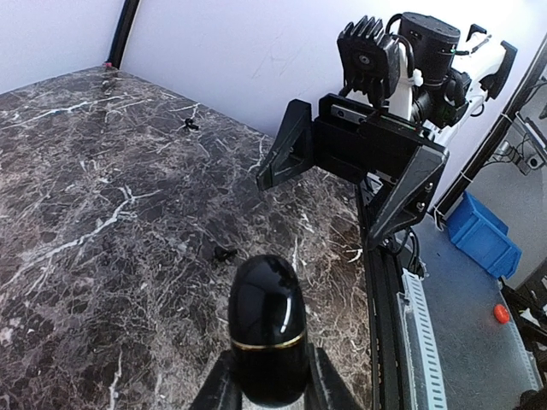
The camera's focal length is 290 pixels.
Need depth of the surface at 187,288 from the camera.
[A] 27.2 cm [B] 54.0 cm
[A] 27.2 cm
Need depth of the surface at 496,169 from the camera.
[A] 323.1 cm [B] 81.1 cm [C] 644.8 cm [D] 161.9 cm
[B] 81.1 cm
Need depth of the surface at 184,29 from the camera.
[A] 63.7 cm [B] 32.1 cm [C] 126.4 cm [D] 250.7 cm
[A] 63.7 cm
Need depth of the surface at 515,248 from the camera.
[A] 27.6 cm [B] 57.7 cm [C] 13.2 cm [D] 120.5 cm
[B] 57.7 cm
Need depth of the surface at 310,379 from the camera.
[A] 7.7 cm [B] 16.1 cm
[A] 7.7 cm
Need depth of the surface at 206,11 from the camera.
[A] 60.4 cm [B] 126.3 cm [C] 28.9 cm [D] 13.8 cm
[A] 60.4 cm
